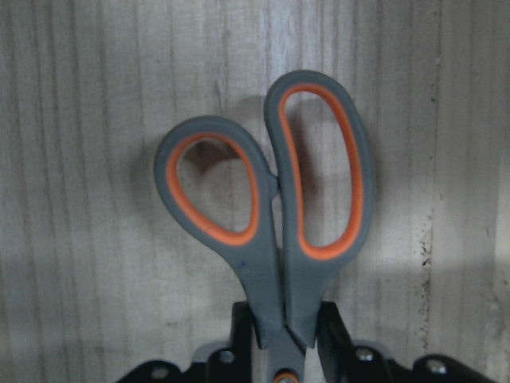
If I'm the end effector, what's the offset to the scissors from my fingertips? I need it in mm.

left: 1 millimeter, up: 15 millimeters, back: 13 millimeters

